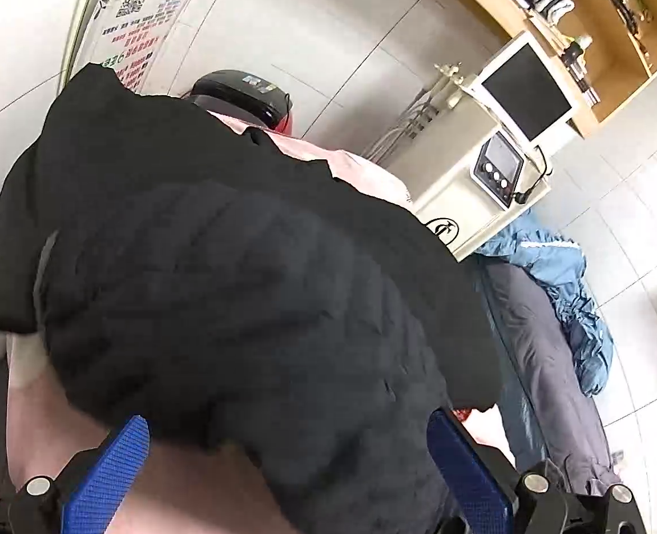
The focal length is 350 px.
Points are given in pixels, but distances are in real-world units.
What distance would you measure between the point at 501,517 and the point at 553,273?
1.762 m

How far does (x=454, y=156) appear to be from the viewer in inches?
38.96

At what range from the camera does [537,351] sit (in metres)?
1.084

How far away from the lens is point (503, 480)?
6.8 cm

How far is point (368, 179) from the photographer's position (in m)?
0.832

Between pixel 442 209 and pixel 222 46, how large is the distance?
1055mm

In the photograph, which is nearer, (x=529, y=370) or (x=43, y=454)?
(x=43, y=454)

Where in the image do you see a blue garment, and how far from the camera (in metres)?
[569,292], 1.507 metres

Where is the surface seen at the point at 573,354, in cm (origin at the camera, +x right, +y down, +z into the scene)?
(112.0, 34.6, 125.9)

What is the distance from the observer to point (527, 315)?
3.906 ft

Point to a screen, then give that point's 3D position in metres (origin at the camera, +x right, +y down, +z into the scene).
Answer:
(506,156), at (0.586, -0.373, 1.004)

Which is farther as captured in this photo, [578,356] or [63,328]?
[578,356]

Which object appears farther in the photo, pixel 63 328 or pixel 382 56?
pixel 382 56

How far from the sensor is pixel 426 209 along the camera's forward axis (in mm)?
1095

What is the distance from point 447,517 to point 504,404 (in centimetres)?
97.1

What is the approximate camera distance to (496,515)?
0.062 metres

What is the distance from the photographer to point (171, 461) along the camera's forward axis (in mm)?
239

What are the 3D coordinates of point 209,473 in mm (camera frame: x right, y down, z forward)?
(-99, 175, 248)

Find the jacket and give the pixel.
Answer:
(244,298)

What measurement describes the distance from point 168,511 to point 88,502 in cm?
23.1
